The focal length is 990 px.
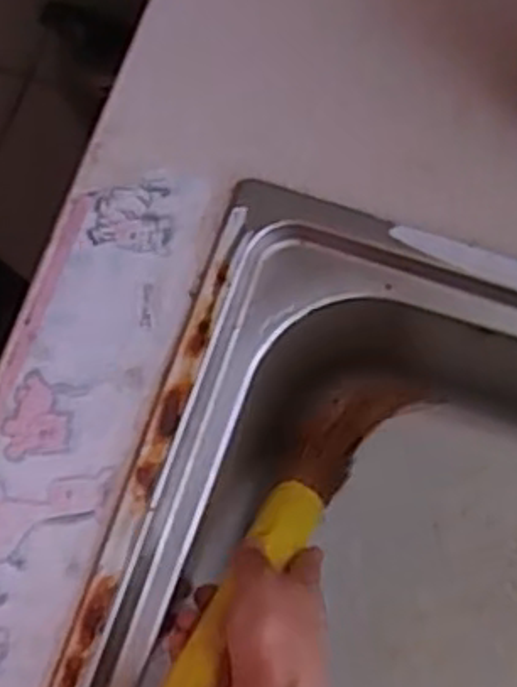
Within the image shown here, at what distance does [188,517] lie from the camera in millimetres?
512

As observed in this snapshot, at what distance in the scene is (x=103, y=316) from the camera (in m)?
0.52

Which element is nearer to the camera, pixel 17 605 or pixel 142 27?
pixel 17 605

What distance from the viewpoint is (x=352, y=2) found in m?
0.55

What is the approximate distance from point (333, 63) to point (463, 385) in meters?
0.23

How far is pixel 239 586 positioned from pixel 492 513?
24.7 cm

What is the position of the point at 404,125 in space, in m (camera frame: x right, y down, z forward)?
(0.080, -0.120, 0.534)

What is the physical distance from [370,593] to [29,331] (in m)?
0.30

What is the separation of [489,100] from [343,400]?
0.23 metres

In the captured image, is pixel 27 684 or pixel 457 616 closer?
pixel 27 684

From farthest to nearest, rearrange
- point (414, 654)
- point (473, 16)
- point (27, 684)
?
point (414, 654)
point (473, 16)
point (27, 684)

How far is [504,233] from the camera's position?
52.1 centimetres

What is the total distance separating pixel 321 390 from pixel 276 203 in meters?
0.17

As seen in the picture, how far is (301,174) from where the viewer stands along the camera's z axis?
1.741 ft

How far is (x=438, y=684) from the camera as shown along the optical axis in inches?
26.00

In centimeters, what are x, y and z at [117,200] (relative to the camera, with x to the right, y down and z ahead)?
(-7.4, -7.7, 53.3)

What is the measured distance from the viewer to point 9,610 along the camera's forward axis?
49.8 centimetres

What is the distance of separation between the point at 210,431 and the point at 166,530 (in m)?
0.05

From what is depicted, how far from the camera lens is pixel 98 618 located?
486mm

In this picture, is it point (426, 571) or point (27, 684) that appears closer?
point (27, 684)

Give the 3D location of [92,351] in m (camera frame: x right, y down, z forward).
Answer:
(-0.084, 0.004, 0.521)

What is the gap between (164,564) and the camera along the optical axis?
0.51 m

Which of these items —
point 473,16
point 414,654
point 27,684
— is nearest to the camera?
point 27,684
